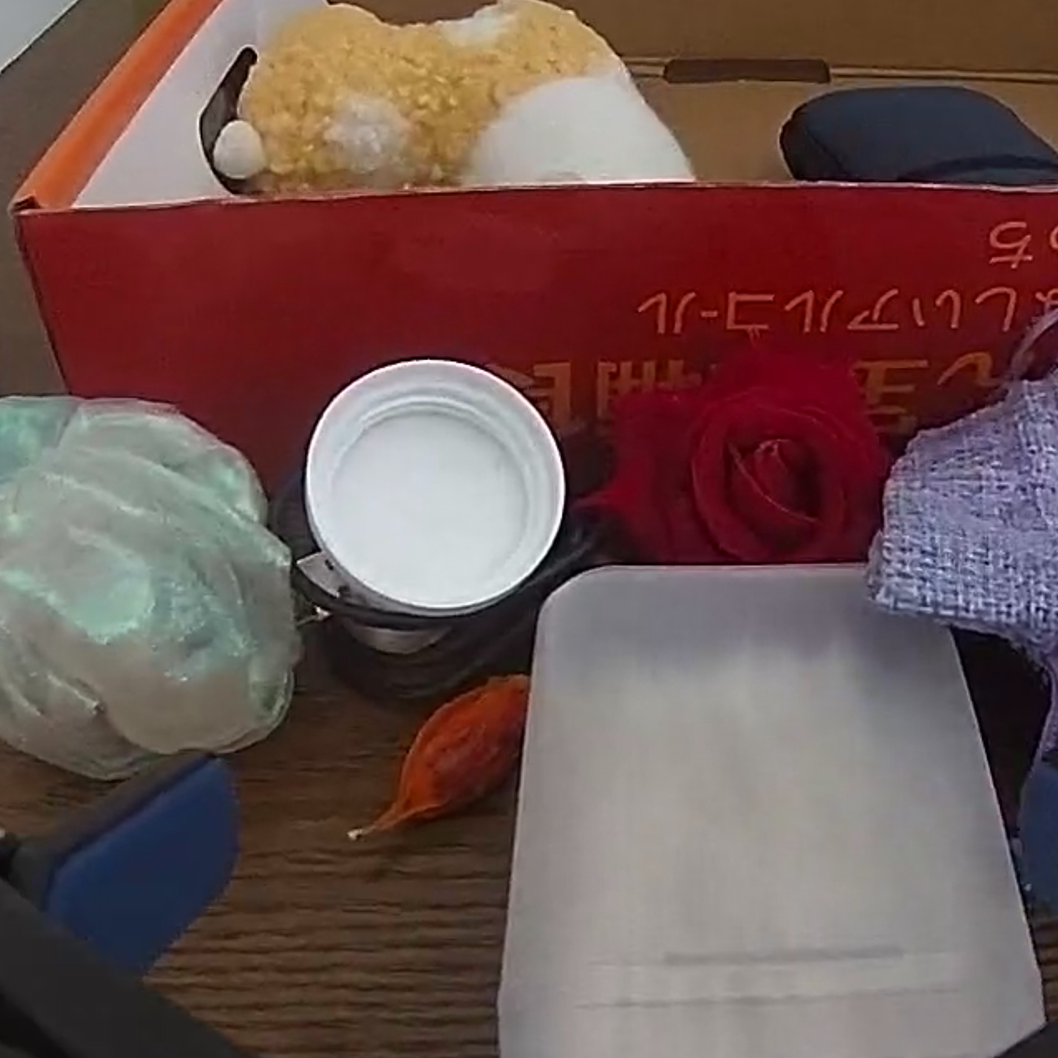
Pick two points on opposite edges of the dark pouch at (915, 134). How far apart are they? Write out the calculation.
True size ≈ 7.4 cm
Edge pixels: (780, 132), (1042, 137)
Apparent size = √((1042 - 780)² + (137 - 132)²) = 262 px
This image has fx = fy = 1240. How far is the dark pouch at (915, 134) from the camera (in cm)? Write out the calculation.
Distance = focal length · true size / apparent size = 1240 · 7.4 / 262 = 35.0 cm
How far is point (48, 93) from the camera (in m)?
0.456
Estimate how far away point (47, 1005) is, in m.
0.068
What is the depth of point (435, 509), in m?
0.196
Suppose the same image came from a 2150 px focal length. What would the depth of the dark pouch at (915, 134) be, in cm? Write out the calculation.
Distance = focal length · true size / apparent size = 2150 · 7.4 / 262 = 60.7 cm
